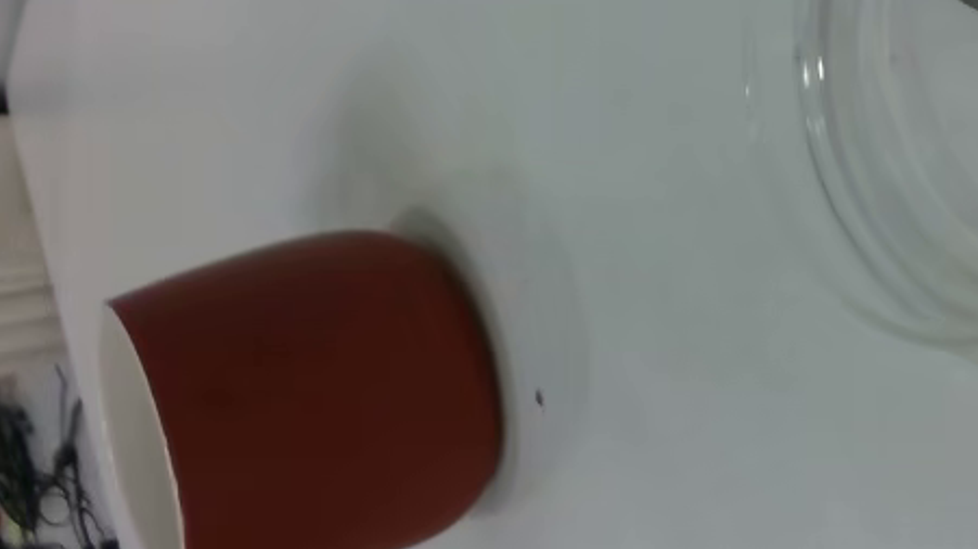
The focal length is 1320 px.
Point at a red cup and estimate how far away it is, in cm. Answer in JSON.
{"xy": [304, 387], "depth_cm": 33.2}
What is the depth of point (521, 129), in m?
0.327
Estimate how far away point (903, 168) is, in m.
0.218
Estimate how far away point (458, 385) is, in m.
0.355
